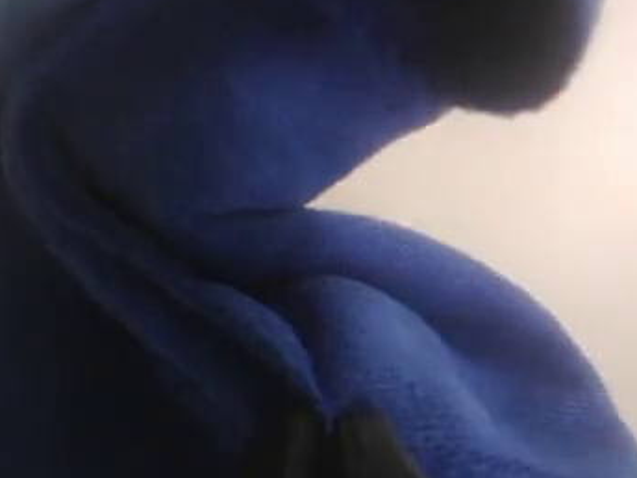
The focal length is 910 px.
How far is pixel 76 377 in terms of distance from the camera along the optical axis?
181mm

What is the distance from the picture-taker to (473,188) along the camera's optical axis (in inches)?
9.34

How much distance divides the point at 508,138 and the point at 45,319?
0.131m

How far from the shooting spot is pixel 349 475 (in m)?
0.097

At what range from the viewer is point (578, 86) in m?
0.258

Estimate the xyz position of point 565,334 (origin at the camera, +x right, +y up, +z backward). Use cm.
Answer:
(5.7, -2.2, -21.1)

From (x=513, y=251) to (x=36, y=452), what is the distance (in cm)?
12.4

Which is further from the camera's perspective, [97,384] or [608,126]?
[608,126]

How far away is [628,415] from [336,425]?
136 millimetres

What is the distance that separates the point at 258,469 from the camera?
3.81 inches

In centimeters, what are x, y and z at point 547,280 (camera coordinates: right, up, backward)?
(5.8, -1.1, -23.1)

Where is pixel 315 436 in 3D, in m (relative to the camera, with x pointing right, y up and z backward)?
(0.000, -0.023, -0.106)

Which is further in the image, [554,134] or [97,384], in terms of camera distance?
[554,134]

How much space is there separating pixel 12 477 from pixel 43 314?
0.102ft

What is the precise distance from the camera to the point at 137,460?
0.585 ft

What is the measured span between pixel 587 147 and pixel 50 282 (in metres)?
0.148

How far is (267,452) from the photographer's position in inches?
3.96

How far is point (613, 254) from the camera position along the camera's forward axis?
0.239 meters

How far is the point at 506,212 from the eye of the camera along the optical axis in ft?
0.777
